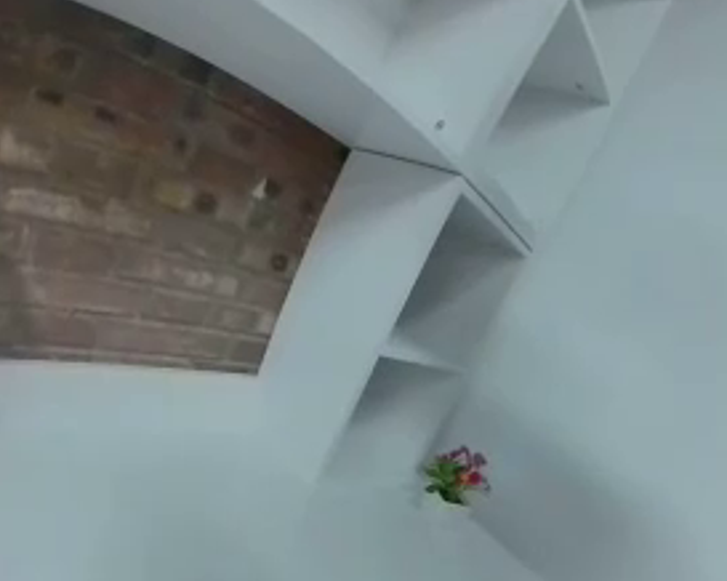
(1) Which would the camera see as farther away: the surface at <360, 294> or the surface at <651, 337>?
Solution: the surface at <651, 337>
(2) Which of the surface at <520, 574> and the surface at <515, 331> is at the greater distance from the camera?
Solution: the surface at <515, 331>
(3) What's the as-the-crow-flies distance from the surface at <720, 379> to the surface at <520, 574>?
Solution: 0.557m
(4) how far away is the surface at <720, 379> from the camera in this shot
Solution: 0.596m
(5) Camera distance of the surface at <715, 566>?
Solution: 0.475m
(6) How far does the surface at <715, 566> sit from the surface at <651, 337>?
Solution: 0.502m
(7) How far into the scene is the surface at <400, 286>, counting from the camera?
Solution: 0.562m
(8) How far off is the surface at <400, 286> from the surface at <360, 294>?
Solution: 0.071m
